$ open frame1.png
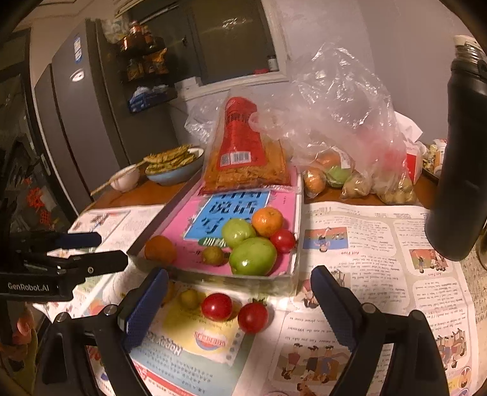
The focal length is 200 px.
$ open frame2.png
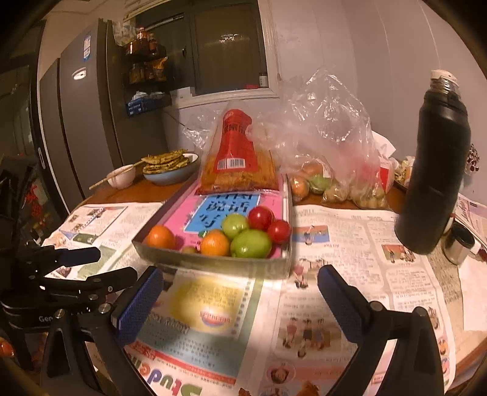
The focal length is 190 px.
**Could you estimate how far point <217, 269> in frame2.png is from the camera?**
The depth at point <217, 269> in frame2.png is 22.8 cm.

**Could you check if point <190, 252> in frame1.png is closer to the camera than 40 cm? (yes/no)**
yes

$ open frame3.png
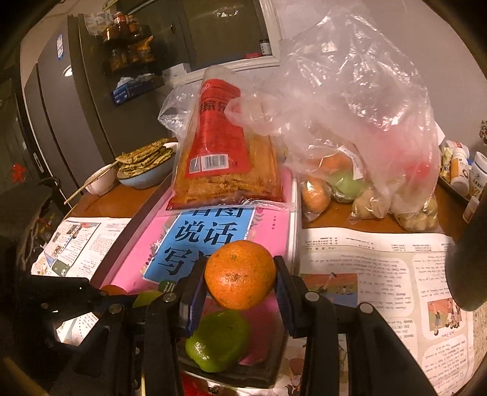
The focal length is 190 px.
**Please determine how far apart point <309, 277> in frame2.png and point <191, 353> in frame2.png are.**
Point <309, 277> in frame2.png and point <191, 353> in frame2.png sit about 16.6 cm from each other.

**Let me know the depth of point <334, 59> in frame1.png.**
Along the camera's viewing axis, point <334, 59> in frame1.png is 24.5 cm out.

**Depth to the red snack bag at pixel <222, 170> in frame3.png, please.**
The red snack bag at pixel <222, 170> in frame3.png appears at a camera distance of 24.2 cm.

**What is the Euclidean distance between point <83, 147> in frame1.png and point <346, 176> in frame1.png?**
Point <83, 147> in frame1.png and point <346, 176> in frame1.png are 130.8 cm apart.

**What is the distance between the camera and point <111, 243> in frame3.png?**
From the lens, point <111, 243> in frame3.png is about 27.3 cm away.

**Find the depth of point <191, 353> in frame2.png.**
The range from the camera to point <191, 353> in frame2.png is 14.6 cm.

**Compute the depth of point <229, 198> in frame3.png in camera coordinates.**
The depth of point <229, 198> in frame3.png is 25.2 cm.

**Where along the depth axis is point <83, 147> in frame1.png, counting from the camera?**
By my estimate, point <83, 147> in frame1.png is 86.8 cm from the camera.

